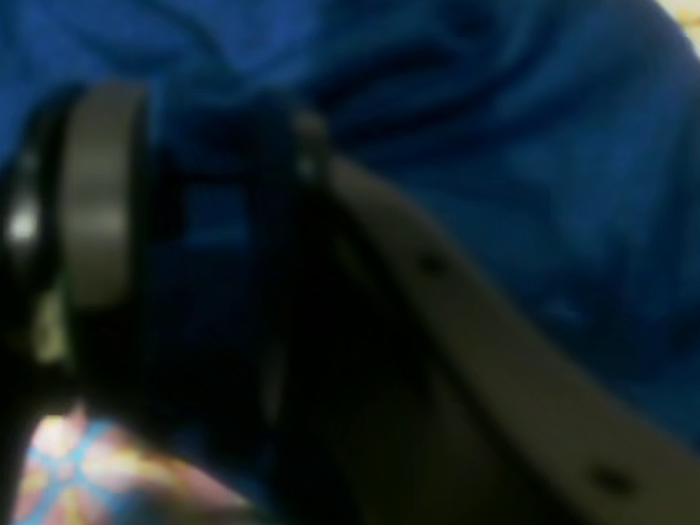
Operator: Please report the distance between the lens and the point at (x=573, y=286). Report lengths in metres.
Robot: About 0.191 metres
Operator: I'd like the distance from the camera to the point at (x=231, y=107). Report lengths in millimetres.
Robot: About 168 millimetres
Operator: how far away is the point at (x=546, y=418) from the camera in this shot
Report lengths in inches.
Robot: About 2.6 inches
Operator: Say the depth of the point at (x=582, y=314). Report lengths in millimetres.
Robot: About 193 millimetres
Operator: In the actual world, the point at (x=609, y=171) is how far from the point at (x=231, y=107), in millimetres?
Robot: About 85 millimetres
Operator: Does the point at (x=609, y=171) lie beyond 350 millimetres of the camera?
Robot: No
